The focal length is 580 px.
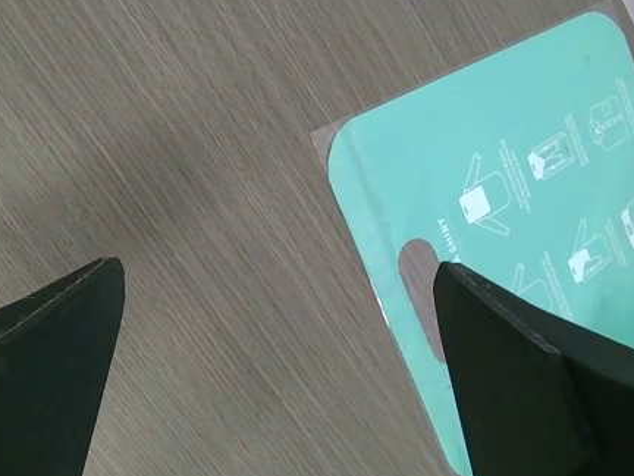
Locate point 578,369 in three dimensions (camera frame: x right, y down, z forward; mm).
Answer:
(36, 18, 81)

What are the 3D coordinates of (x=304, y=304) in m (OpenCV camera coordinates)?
(-0.007, 0.037, 0.326)

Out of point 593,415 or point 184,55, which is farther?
point 184,55

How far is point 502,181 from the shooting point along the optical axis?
39.8 centimetres

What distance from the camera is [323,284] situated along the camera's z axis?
1.089 ft

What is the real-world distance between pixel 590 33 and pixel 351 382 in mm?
328

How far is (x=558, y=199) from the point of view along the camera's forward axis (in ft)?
1.386

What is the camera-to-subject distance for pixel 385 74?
0.355m

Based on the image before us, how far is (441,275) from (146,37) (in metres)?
0.213

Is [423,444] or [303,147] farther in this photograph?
[423,444]

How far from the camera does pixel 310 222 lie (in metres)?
0.329

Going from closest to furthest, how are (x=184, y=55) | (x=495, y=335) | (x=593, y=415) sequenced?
(x=593, y=415) < (x=495, y=335) < (x=184, y=55)

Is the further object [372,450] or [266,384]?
[372,450]

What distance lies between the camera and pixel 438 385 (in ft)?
1.209

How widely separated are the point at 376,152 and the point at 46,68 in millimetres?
189

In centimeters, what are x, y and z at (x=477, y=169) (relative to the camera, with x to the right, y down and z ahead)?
(10.7, -4.6, 38.8)

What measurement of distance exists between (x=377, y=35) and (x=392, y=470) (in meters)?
0.264

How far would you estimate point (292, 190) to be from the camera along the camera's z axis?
324mm

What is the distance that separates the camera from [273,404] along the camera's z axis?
317 millimetres

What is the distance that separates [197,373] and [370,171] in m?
0.154

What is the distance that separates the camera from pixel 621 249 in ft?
1.486

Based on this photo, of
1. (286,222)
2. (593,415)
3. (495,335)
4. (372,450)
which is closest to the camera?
(593,415)

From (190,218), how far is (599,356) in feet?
0.776
